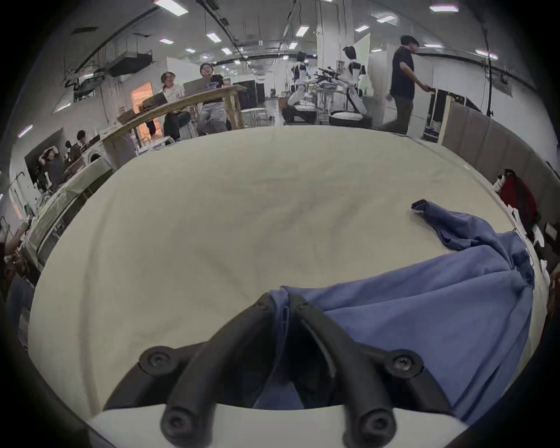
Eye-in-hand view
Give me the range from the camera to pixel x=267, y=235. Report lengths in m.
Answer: about 0.201 m
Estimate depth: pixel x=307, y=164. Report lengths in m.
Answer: about 0.345 m
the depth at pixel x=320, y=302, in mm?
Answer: about 121 mm
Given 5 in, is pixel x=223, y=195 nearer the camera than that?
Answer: no
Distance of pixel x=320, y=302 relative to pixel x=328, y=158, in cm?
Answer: about 34.6 cm
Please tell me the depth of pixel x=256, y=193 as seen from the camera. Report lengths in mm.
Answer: about 269 mm
